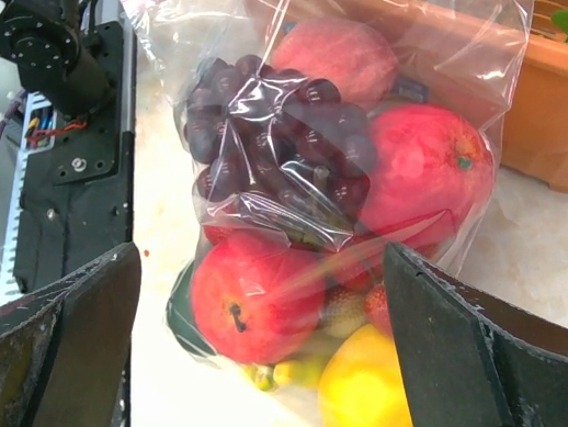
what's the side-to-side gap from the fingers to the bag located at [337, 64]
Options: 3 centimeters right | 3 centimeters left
3 centimeters right
